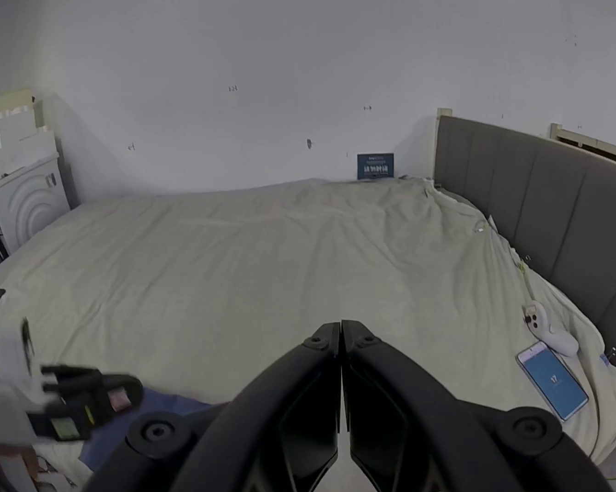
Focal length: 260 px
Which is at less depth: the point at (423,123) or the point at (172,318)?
the point at (172,318)
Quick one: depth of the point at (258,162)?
1191 mm
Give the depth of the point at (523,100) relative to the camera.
905 mm
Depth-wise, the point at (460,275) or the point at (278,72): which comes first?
the point at (460,275)
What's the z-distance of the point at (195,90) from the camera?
1019 mm
